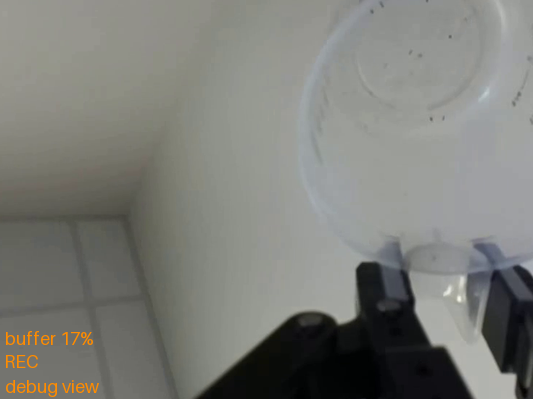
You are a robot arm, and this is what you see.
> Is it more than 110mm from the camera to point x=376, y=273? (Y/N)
Y.
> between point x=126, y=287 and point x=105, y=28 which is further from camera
Point x=126, y=287.
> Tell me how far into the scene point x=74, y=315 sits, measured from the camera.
About 1139mm.
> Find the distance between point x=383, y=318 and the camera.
About 119mm.
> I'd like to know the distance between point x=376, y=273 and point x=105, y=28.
About 865mm.
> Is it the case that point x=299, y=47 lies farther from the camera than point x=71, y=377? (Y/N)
N.
